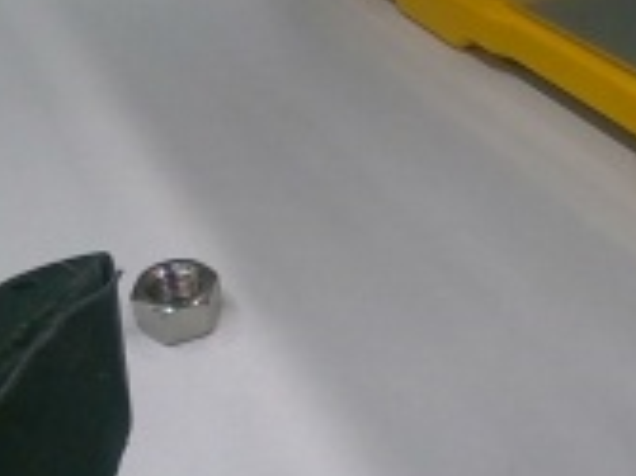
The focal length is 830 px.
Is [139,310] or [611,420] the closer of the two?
[611,420]

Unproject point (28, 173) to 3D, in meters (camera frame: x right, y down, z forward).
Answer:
(-0.097, -0.022, 0.290)

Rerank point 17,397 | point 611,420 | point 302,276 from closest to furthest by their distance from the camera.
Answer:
point 17,397
point 611,420
point 302,276

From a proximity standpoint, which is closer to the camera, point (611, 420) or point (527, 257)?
point (611, 420)

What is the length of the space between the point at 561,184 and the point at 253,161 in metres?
0.106

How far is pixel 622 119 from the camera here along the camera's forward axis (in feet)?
0.915

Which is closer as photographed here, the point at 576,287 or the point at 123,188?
the point at 576,287

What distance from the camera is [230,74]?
343 millimetres

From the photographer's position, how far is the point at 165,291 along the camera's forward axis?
22.3 centimetres

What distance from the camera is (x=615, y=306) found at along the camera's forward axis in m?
0.224

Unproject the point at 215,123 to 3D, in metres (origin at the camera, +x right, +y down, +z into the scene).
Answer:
(-0.037, -0.042, 0.312)

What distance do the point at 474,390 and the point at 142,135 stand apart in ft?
0.537

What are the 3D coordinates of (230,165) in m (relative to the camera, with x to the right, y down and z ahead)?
(-0.029, -0.025, 0.290)

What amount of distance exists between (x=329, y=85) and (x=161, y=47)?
0.270 ft

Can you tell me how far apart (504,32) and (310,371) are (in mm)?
178

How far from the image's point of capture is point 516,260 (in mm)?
242

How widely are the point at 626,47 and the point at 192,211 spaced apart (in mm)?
158

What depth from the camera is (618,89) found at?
0.911 ft

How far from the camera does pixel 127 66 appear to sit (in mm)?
352

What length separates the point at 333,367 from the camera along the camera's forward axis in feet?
0.694

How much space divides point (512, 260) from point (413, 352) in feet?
0.159

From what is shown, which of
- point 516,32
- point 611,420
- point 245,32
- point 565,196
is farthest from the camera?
point 245,32

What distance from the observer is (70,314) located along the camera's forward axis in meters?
0.083
